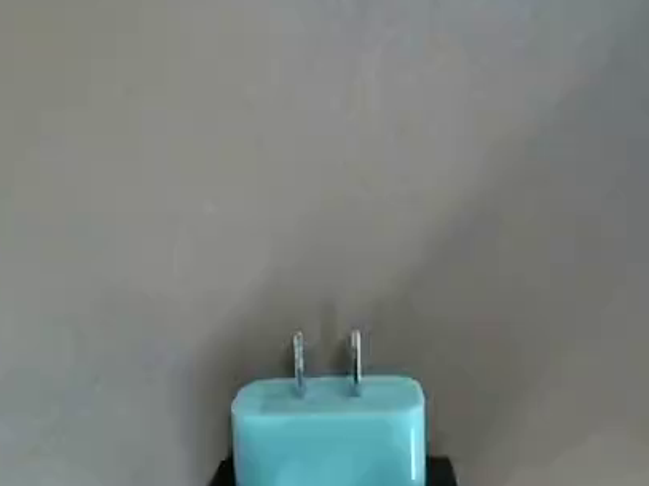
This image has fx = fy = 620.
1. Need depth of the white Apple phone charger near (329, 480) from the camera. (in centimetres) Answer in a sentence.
The z-distance from the camera to the white Apple phone charger near (329, 480) is 12.6 centimetres.
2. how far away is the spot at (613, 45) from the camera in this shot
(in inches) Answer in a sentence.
From the viewpoint of this photo, the spot at (613, 45) is 5.7 inches away.
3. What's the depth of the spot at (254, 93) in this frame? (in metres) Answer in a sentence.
The camera is separated from the spot at (254, 93) by 0.151 metres.
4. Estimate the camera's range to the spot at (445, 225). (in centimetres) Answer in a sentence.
The estimated depth of the spot at (445, 225) from the camera is 15.1 centimetres.
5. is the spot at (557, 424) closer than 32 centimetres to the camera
yes
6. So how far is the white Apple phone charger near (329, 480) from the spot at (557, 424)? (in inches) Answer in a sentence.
From the white Apple phone charger near (329, 480) to the spot at (557, 424) it is 2.6 inches.
